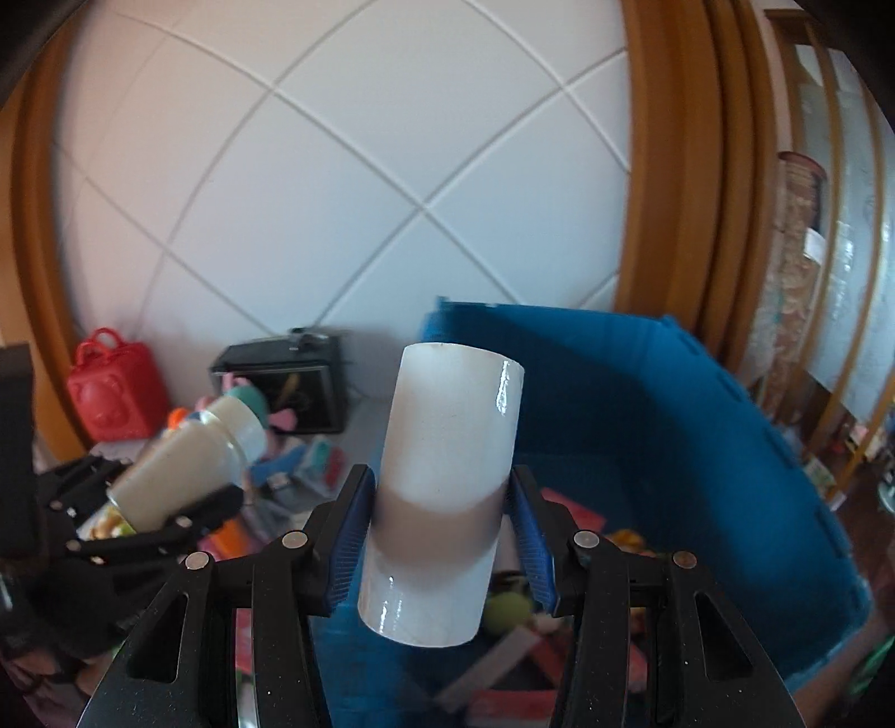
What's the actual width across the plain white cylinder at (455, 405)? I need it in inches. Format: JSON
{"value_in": 1.6}

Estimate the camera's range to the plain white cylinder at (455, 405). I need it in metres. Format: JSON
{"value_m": 0.103}

